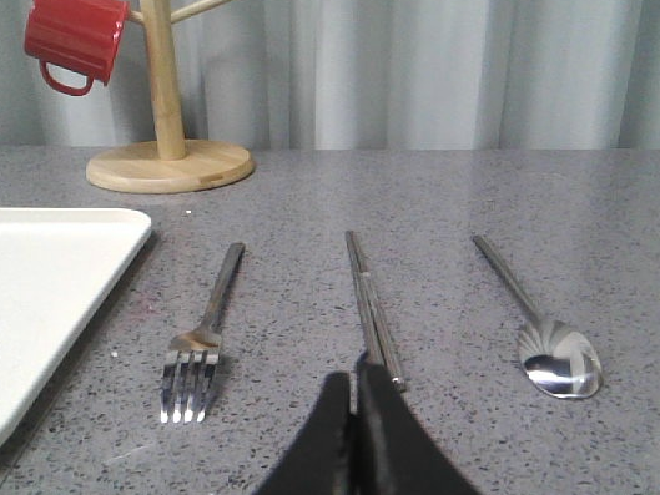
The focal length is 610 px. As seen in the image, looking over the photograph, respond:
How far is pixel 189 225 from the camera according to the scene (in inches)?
18.11

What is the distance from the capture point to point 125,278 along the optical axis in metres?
0.379

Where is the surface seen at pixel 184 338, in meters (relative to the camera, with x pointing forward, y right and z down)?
(0.292, -0.069, 0.043)

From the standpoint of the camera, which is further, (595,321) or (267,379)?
(595,321)

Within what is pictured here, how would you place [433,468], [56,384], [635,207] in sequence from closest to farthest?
1. [433,468]
2. [56,384]
3. [635,207]

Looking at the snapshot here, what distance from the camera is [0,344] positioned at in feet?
1.015

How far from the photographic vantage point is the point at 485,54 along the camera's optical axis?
0.620 metres

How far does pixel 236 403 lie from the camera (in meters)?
0.268

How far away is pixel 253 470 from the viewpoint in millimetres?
232

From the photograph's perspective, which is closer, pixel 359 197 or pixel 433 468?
pixel 433 468

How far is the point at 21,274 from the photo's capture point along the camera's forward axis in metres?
0.379

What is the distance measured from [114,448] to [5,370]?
8.2cm

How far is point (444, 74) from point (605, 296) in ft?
1.140

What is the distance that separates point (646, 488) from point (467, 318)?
0.128 meters

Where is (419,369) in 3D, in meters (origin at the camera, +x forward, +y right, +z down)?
(0.290, 0.043, 0.058)

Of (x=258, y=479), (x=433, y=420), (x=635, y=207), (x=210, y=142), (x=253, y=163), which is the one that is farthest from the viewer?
(x=210, y=142)

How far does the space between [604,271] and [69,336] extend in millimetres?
312

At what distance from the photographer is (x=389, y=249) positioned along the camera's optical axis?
16.49 inches

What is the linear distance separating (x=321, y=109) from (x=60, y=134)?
284mm

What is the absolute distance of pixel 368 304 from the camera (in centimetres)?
34.6

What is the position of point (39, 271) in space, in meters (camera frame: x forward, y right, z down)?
(0.385, -0.178, 0.015)

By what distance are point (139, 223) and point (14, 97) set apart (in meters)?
0.338
